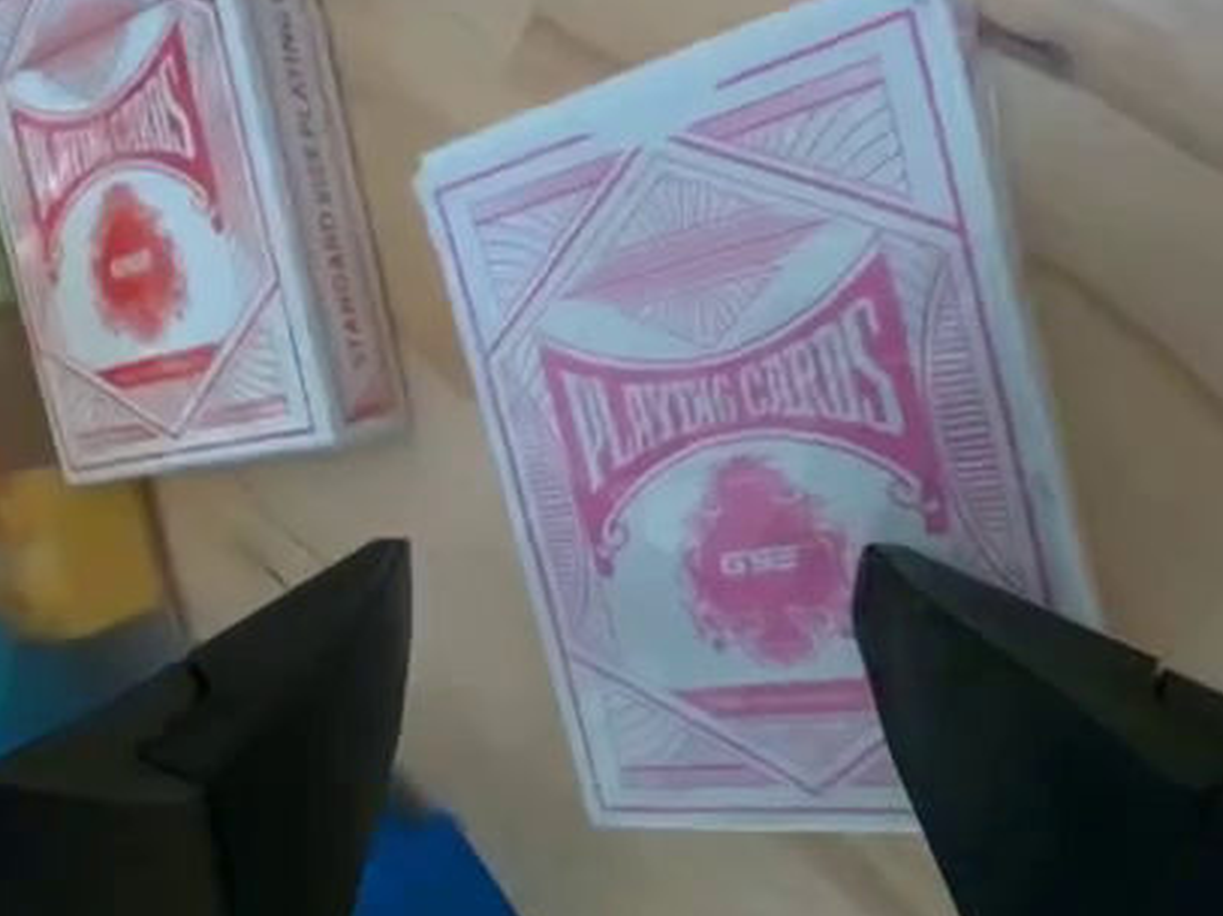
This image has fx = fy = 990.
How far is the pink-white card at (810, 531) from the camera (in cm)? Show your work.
True size ≈ 9.9 cm
Edge pixels: (679, 55), (892, 828)
Size in pixels = √((892 − 679)² + (828 − 55)²) = 802 px
Depth = focal length × true size ÷ size in pixels = 990 × 9.9 ÷ 802 = 12.2 cm
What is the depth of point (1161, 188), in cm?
10.5
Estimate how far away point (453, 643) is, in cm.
16.4
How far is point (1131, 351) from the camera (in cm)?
10.9
